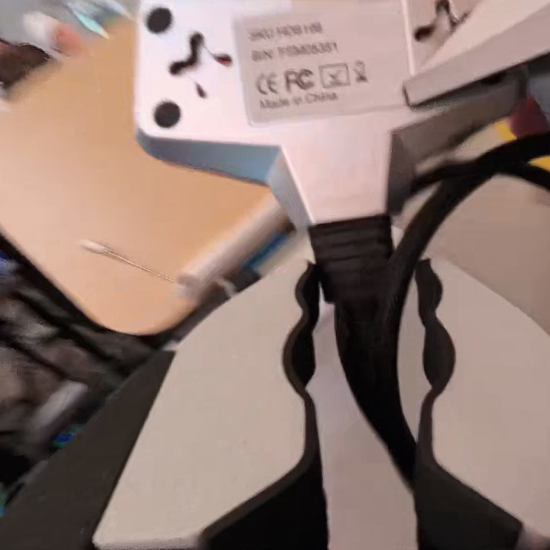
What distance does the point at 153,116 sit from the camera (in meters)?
0.132

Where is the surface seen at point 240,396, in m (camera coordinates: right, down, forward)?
(-0.005, 0.021, 0.085)

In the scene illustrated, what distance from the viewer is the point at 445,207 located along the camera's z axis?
0.118m

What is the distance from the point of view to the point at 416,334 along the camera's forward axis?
396mm

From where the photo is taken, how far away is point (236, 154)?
0.130 meters

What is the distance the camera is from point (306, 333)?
0.101 m

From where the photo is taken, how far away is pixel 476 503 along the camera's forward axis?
0.060 metres

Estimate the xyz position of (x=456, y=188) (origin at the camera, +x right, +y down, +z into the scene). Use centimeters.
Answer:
(4.7, -2.2, 11.8)

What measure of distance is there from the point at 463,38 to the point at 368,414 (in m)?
0.093

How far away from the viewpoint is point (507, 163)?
0.395 feet

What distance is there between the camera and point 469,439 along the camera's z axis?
0.227 ft

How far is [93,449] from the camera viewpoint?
0.261 feet

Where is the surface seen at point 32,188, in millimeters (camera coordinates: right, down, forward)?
(-195, -71, 469)
